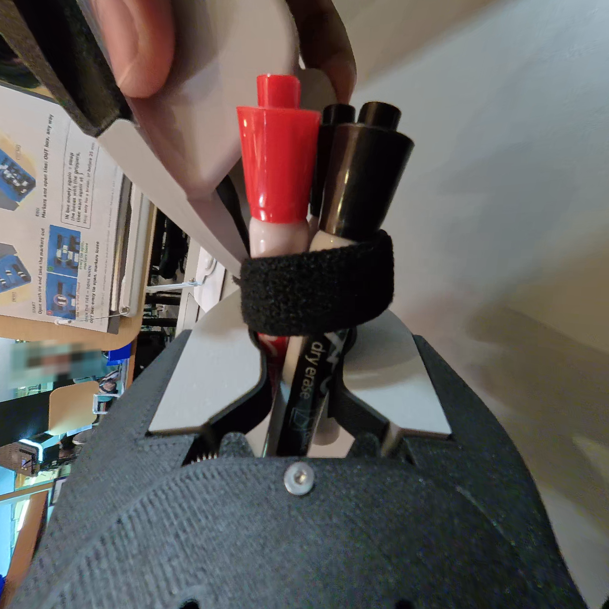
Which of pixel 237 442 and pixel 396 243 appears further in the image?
pixel 396 243

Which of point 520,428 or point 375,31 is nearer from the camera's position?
point 520,428

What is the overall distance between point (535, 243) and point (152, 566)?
179 millimetres

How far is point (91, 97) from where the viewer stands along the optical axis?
0.064 m

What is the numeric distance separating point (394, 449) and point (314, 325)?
1.48 inches

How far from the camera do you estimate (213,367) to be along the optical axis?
0.259 ft

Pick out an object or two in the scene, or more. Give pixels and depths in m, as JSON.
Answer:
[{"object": "black strap", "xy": [316, 290], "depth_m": 0.061}]

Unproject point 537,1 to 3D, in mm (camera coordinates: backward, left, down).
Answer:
(-134, -122, -159)

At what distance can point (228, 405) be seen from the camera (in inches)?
2.66

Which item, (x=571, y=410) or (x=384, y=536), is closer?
(x=384, y=536)

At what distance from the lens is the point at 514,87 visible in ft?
0.455

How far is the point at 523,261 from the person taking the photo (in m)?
0.131

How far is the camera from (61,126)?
1.027 ft

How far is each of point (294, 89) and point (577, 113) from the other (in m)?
0.150

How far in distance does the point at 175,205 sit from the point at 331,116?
0.168ft

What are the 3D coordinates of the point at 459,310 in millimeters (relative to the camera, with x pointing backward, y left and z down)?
(-152, -92, 4)

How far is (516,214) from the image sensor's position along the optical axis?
5.28 inches

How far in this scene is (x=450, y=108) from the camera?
6.50 inches
